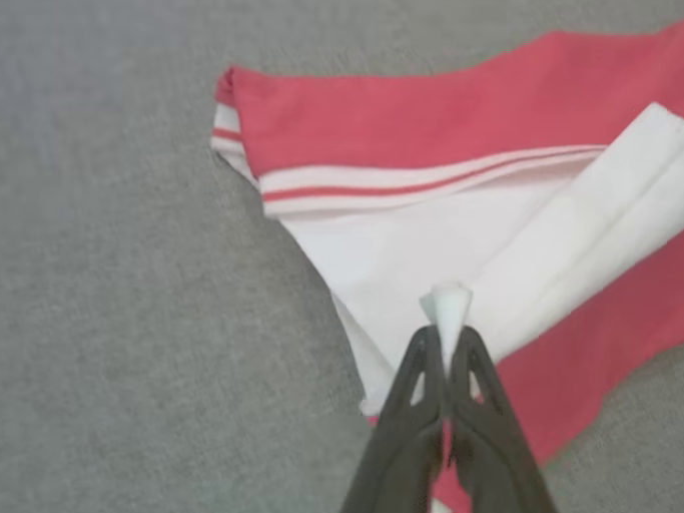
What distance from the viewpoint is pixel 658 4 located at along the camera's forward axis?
10.14 inches

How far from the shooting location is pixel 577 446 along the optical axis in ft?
0.546

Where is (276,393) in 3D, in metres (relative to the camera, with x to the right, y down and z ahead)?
(-0.022, 0.047, 0.172)

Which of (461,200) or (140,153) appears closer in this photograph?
(461,200)

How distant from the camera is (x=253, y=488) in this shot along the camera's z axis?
0.162 meters

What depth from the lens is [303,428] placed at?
0.168m

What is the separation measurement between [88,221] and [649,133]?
199 millimetres

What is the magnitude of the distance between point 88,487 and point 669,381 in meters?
0.213

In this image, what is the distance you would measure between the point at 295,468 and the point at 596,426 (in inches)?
4.42

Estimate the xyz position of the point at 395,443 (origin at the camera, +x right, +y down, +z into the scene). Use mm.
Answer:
(8, 29, 73)

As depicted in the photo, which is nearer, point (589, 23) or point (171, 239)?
point (171, 239)

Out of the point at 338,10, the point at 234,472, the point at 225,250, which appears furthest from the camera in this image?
the point at 338,10

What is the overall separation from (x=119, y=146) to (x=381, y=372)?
135 mm

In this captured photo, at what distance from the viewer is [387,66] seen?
0.229 meters

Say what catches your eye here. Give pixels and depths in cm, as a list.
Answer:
- garment (602, 88): 20.9 cm

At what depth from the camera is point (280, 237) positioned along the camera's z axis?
194mm

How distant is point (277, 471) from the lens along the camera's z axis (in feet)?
0.536

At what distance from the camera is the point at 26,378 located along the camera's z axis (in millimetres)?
175
